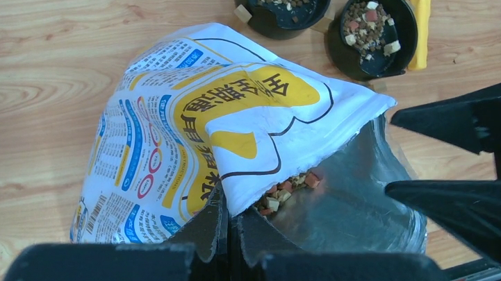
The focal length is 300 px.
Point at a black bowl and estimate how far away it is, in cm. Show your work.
Location: (385, 66)
Endpoints: (327, 41), (415, 25)
Size in pixels = sqrt((415 - 327)^2 + (41 - 25)^2) = 89 px
Actual size: about 13.3 cm
Distance = focal length * actual size / size in pixels = 300 * 13.3 / 89 = 44.8 cm
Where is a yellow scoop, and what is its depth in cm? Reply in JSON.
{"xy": [422, 0], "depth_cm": 45.3}
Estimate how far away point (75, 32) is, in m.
0.382
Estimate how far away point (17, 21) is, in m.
0.367
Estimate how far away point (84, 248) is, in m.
0.034
